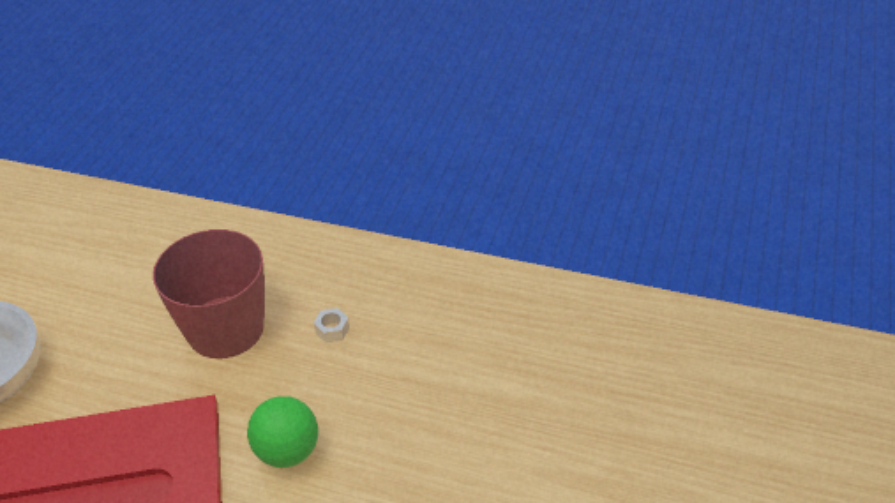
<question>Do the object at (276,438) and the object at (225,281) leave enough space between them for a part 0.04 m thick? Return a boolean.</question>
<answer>true</answer>
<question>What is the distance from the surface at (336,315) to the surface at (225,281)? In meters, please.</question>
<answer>approximately 0.08 m</answer>
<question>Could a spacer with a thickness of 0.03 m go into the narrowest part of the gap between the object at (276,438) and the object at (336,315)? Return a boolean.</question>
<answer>true</answer>
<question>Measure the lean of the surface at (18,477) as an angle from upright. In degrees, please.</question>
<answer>approximately 90°</answer>
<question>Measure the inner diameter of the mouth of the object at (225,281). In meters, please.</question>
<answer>approximately 0.06 m</answer>
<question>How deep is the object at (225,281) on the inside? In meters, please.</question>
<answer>approximately 0.05 m</answer>
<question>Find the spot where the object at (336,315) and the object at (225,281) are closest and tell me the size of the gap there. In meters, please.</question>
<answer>approximately 0.03 m</answer>
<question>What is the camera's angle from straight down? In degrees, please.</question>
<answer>approximately 46°</answer>
